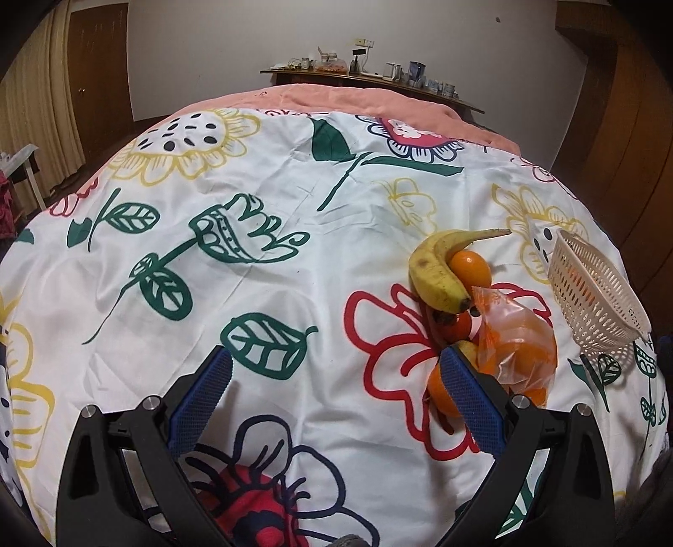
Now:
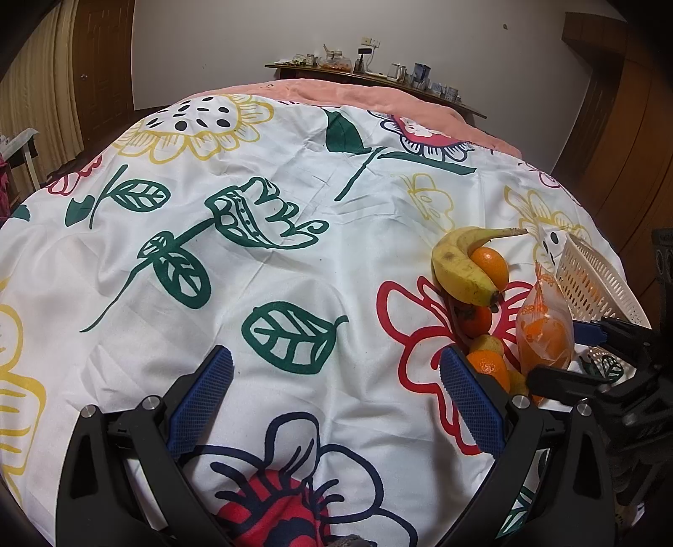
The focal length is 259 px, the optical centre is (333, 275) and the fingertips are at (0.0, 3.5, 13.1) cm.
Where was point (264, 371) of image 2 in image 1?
[239, 375]
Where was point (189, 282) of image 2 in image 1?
[171, 297]
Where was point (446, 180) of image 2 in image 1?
[429, 182]
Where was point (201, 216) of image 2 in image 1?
[184, 237]
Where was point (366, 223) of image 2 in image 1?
[343, 233]
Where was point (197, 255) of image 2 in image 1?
[180, 273]
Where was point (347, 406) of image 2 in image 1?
[314, 410]
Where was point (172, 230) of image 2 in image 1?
[158, 252]
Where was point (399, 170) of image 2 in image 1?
[380, 176]
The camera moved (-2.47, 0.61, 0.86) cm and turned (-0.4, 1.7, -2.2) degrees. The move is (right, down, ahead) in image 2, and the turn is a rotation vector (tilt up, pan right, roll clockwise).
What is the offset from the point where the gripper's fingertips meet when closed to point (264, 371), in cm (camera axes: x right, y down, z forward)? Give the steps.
Match in image 1: (239, 375)
Lens distortion: too large to triangulate
Depth ≈ 11.3 cm
Right of the camera ≈ -3.3 cm
Down from the camera ≈ 4.5 cm
From the fingertips = (right, down, depth) - fingertips = (-3.3, 4.5, 11.3) - (0.0, 3.5, 13.1) = (-3.3, 1.0, -1.8) cm
Between the fingers? maybe
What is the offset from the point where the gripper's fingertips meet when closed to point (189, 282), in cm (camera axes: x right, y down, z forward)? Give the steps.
Match in image 1: (171, 297)
Lens distortion: too large to triangulate
Depth ≈ 12.1 cm
Right of the camera ≈ -7.6 cm
Down from the camera ≈ 0.3 cm
From the fingertips = (right, down, depth) - fingertips = (-7.6, 0.3, 12.1) - (0.0, 3.5, 13.1) = (-7.6, -3.2, -1.0) cm
Between the fingers? no
